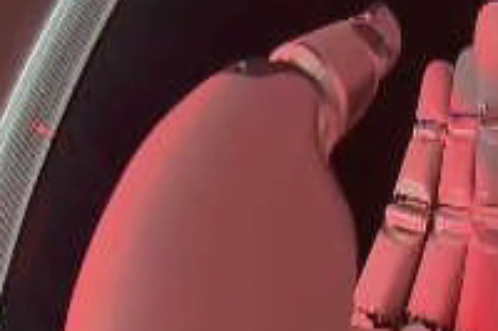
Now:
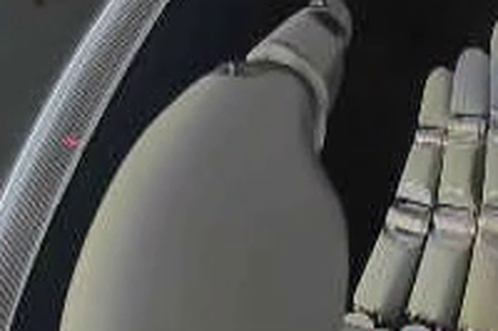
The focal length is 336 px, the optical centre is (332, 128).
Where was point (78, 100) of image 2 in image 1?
[45, 86]
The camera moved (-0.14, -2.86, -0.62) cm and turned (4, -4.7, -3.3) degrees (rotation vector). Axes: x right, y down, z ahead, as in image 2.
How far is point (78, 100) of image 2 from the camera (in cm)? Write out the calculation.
Same point in image 1: (45, 86)
Lens distortion: too large to triangulate
Depth by eye ≈ 109.6 cm
